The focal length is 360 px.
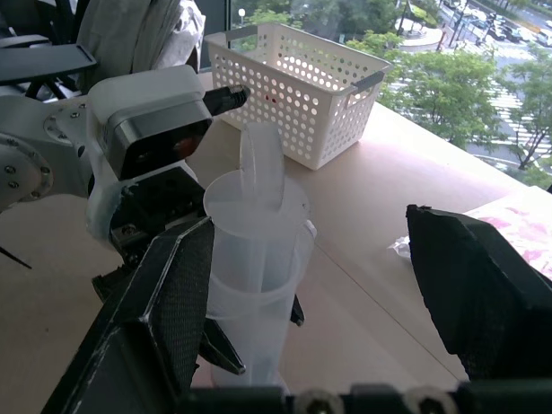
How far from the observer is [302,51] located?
64.1cm

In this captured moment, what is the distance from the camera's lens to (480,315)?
68 millimetres

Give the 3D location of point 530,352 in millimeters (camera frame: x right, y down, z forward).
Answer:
(44, 25, 60)

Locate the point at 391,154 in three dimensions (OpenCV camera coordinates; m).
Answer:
(0.201, -0.090, 0.614)

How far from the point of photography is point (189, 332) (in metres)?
0.076

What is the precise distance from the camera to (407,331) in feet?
1.162

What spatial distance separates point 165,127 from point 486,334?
0.429 ft

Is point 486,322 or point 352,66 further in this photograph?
point 352,66

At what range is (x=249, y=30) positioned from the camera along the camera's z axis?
2.102 feet

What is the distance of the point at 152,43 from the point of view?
101.9cm

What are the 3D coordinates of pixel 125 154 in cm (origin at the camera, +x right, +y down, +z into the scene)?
(-6.2, -2.2, 14.6)

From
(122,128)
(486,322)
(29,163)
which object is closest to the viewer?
(486,322)

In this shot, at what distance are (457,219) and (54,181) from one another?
0.259 metres

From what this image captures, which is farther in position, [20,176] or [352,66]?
[352,66]

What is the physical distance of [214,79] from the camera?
1.942 ft

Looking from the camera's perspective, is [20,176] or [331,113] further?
[331,113]

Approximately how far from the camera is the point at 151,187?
0.201 metres

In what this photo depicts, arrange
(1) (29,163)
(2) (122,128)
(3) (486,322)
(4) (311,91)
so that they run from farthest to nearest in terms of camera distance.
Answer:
(4) (311,91) > (1) (29,163) > (2) (122,128) > (3) (486,322)

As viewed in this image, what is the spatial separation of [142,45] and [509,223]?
1.046m

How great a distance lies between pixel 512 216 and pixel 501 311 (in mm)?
528

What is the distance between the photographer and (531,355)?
0.198ft

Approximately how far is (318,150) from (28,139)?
363 millimetres

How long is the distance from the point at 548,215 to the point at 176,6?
39.41 inches
